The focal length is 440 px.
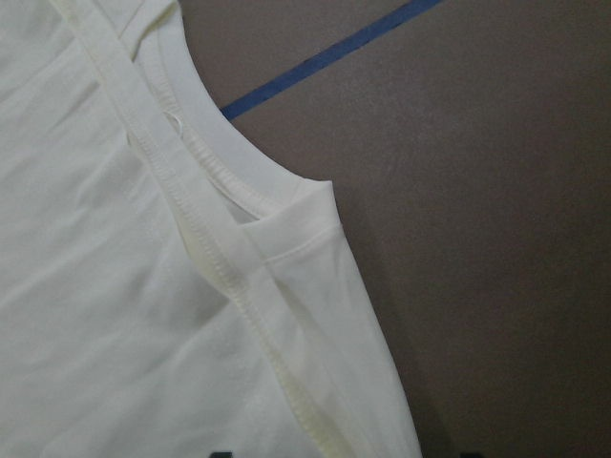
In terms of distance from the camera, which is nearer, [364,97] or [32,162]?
[364,97]

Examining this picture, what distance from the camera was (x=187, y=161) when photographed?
0.749 ft

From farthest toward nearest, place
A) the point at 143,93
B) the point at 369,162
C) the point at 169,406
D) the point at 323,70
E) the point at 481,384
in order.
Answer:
the point at 143,93 → the point at 323,70 → the point at 369,162 → the point at 169,406 → the point at 481,384

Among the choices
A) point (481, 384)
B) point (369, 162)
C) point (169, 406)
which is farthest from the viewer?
point (369, 162)

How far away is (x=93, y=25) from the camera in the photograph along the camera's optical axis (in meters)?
0.292

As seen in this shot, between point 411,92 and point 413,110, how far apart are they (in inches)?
0.41

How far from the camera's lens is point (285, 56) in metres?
0.241

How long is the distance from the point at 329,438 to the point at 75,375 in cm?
11.8

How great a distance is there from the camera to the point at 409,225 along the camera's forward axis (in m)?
0.191

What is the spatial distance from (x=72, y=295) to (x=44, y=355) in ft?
0.098

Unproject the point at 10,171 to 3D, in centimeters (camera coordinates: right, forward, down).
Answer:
(-17.5, 26.1, -3.3)

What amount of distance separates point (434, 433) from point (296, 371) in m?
0.056

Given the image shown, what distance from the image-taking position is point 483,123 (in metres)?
0.199

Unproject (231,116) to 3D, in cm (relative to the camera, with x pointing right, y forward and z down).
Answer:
(-4.0, 23.6, -5.9)

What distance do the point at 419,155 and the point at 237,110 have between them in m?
0.100

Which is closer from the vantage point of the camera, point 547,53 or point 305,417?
point 305,417

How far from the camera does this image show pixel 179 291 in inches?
7.95

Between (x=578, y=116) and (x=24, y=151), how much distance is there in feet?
0.972

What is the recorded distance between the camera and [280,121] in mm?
227

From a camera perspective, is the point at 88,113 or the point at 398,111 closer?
the point at 398,111

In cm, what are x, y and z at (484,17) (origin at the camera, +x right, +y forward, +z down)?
(8.8, 21.8, -10.4)

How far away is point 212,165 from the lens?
22.5cm

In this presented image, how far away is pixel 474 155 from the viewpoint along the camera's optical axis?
0.639 feet
